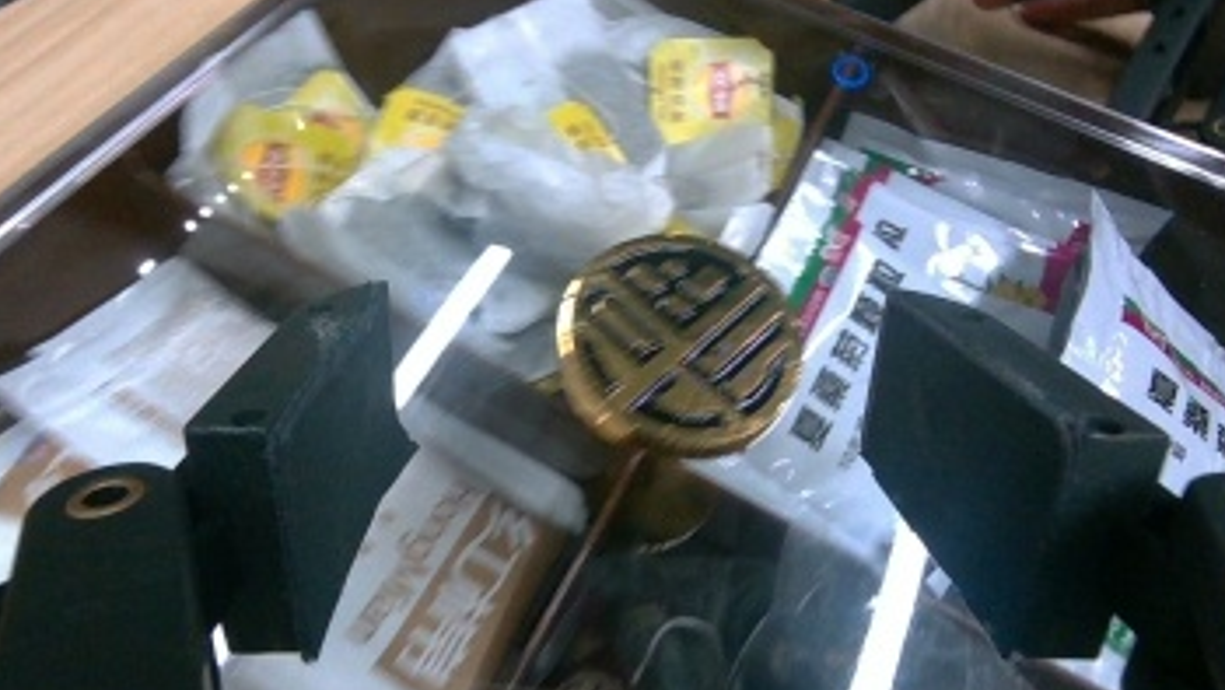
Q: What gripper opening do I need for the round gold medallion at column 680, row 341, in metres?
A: 0.032 meters
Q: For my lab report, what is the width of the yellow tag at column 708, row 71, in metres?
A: 0.032 meters
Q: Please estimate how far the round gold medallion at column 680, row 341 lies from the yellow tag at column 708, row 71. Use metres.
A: 0.127 meters
